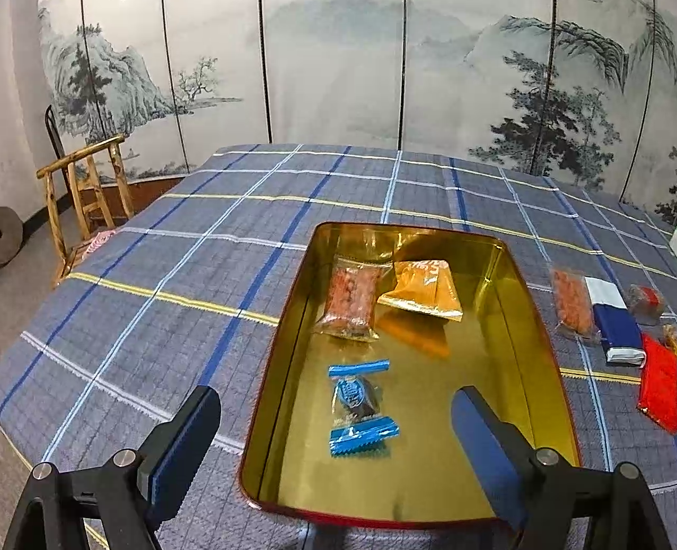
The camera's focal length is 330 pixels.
Prompt: I need the depth offset of the blue-grey checked tablecloth seen at <169, 280> relative to the shiny orange pouch seen at <426, 288>, please.
Options: 5.9 cm | 3.7 cm
Response: 5.9 cm

Prompt: What's the z-distance of the spot at <212, 294> from the camera?
Options: 129.4 cm | 61.6 cm | 14.0 cm | 29.3 cm
Response: 29.3 cm

Prompt: What distance is the spot at <329, 102> from the camera at?
Options: 105.7 cm | 207.3 cm
Response: 105.7 cm

Prompt: Depth estimate for the spot at <165, 472>, please.
Options: 6.1 cm | 11.3 cm
Response: 6.1 cm

Prompt: What's the distance between the shiny orange pouch seen at <426, 288> and the blue-grey checked tablecloth seen at <169, 280>?
Options: 14.2 cm | 25.4 cm | 8.0 cm
Response: 25.4 cm

